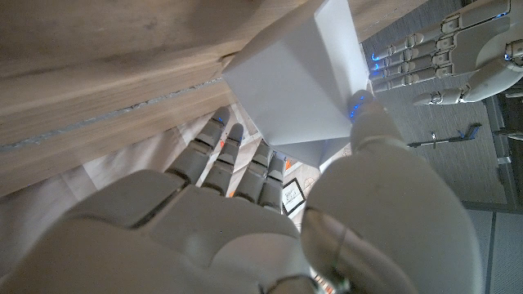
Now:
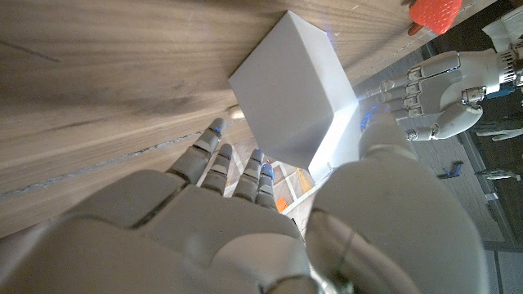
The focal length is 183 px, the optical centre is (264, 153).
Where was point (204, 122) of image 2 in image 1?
[196, 74]
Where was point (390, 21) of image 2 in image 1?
out of view
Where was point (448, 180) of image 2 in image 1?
[460, 143]
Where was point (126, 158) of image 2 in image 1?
[117, 115]
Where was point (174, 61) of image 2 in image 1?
out of view
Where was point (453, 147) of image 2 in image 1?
[474, 108]
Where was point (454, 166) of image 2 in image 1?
[471, 128]
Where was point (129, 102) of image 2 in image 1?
[94, 45]
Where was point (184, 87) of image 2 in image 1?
[159, 27]
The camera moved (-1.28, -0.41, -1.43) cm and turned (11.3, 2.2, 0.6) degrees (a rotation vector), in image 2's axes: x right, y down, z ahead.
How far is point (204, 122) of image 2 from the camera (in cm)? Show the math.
In image 1: (196, 74)
Lens distortion: small, but non-square pixels can throw off triangulation
Depth ≈ 26.6 cm
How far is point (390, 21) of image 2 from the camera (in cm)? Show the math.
In image 1: out of view, so can't triangulate
Depth ≈ 24.8 cm
